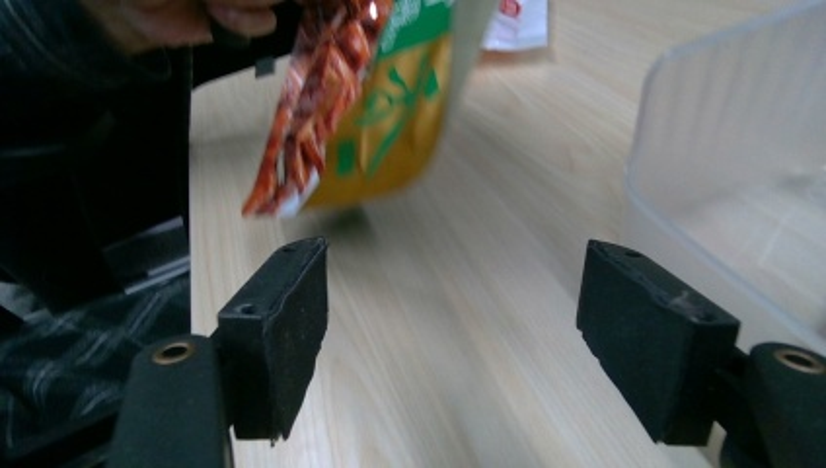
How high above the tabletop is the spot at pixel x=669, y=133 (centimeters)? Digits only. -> 5.8
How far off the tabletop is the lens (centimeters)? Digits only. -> 17.3
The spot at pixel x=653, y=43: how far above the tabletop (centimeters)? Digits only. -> 0.0
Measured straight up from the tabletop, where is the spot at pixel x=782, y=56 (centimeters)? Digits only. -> 7.3
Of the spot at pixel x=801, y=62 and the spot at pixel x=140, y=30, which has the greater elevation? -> spot at pixel x=140, y=30
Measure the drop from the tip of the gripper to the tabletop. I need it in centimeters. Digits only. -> 8.8
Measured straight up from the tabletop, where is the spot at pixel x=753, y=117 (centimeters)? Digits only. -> 4.7
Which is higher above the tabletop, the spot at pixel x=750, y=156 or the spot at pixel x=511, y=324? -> spot at pixel x=750, y=156
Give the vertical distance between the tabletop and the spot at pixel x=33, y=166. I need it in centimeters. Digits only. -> 4.4
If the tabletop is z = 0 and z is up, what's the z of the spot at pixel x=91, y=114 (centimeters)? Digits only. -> 4.9
